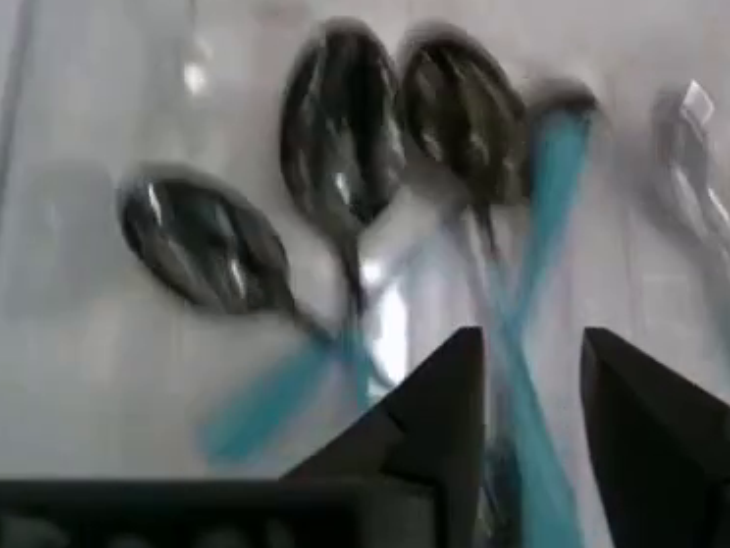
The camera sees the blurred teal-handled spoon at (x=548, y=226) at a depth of 9.1 in.
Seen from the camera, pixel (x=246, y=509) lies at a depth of 1.4 in.
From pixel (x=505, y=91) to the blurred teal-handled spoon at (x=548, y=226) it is 2.1 in.
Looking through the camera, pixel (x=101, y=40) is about 8.7 in away.
